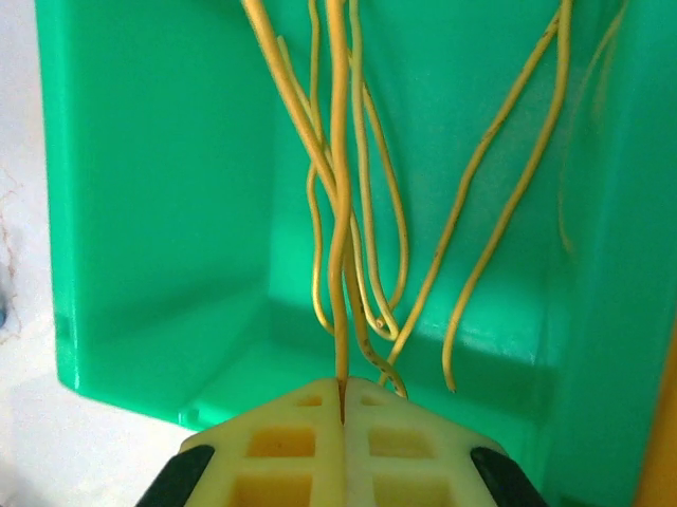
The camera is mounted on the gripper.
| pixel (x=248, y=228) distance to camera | 15.0 centimeters |
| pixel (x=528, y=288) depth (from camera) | 12.2 centimeters |
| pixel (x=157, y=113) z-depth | 10.9 centimeters |
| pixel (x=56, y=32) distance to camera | 8.7 centimeters |
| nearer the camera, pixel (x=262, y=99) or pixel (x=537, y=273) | pixel (x=537, y=273) |
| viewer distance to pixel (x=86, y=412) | 24.3 centimeters |
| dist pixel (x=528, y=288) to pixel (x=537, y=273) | 0.5 centimeters |
